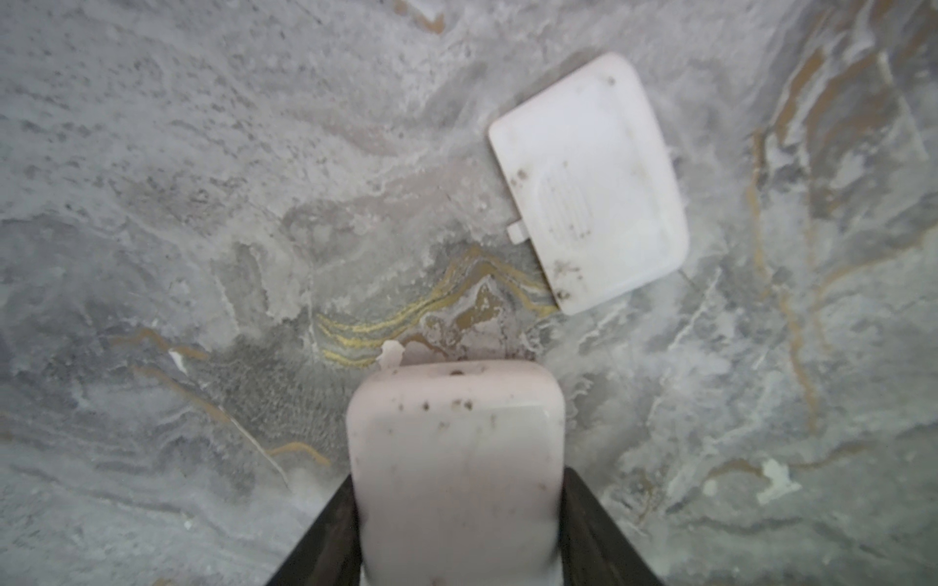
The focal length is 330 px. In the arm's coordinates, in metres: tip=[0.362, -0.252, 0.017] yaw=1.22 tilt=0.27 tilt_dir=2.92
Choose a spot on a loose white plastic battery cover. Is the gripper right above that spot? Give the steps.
Loose white plastic battery cover: pixel (589, 181)
Spot straight below the gripper: (455, 492)
Offset right in the image ≈ 0.031 m
Offset up in the image ≈ 0.079 m
Image right, in the arm's axes = (cos(yaw), sin(yaw)) = (cos(1.22), sin(1.22)) = (0.344, 0.939)
Image up, in the arm's axes = (-sin(yaw), cos(yaw)) = (-0.939, 0.344)
Move = offset right · image right + offset up · image up = 0.031 · (0.344, 0.939) + 0.079 · (-0.939, 0.344) = (-0.064, 0.056) m
Goal = tip + move = (0.362, -0.252) + (-0.064, 0.056) = (0.298, -0.196) m
Distance to move = √((-0.064)² + 0.056²) = 0.085 m
Lined up (within 0.02 m)? 0.085 ≥ 0.02, so no
